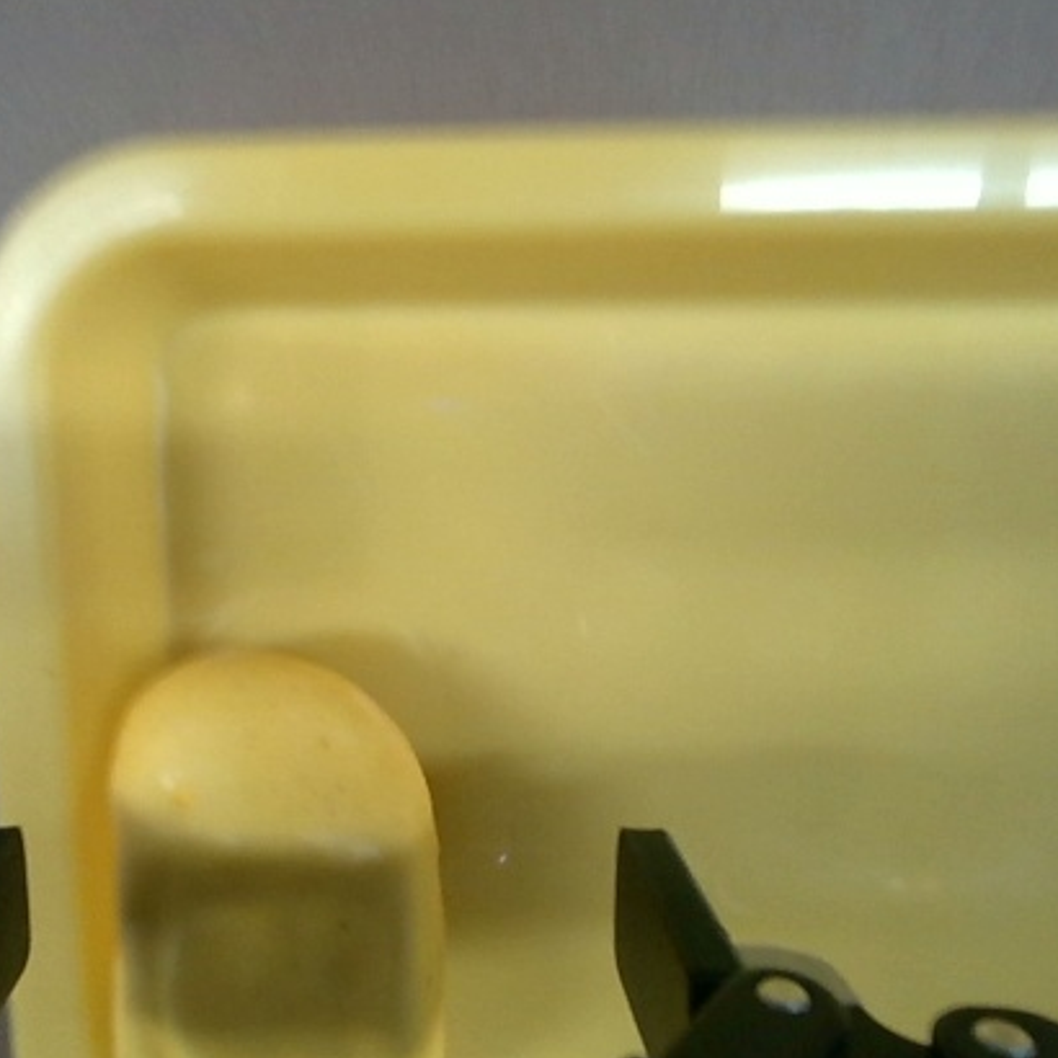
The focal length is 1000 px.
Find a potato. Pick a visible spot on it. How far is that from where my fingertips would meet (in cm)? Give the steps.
Where the fingertips would meet: at (324, 894), depth ≈ 16.4 cm
Potato: at (277, 842), depth ≈ 16.7 cm
Forward = object depth - fingertip depth = 16.7 - 16.4 = 0.3 cm
Right of the fingertips ≈ -0.8 cm
Down from the fingertips ≈ -0.8 cm
Straight-line distance = √(forward² + right² + down²) = √(0.3² + (-0.8)² + (-0.8)²) = 1.2 cm
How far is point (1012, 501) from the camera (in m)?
0.187
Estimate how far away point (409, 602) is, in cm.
19.8
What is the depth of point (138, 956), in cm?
17.1
